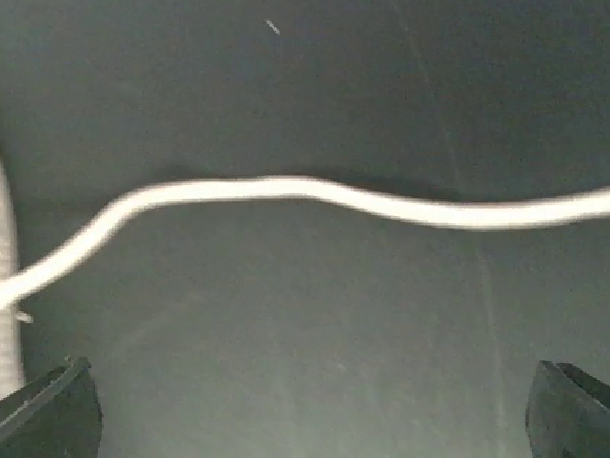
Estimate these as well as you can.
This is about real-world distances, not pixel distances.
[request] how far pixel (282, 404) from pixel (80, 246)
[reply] 9.5 cm.
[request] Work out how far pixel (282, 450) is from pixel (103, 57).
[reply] 15.7 cm.
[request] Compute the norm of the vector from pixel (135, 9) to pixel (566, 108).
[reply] 15.4 cm.
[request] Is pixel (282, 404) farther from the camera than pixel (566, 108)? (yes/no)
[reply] Yes.
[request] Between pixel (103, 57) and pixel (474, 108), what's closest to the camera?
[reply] Pixel (474, 108).
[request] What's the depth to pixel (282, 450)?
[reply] 18.9 cm.
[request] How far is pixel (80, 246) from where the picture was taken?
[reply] 20.9 cm.
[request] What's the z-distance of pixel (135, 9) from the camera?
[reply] 20.4 cm.
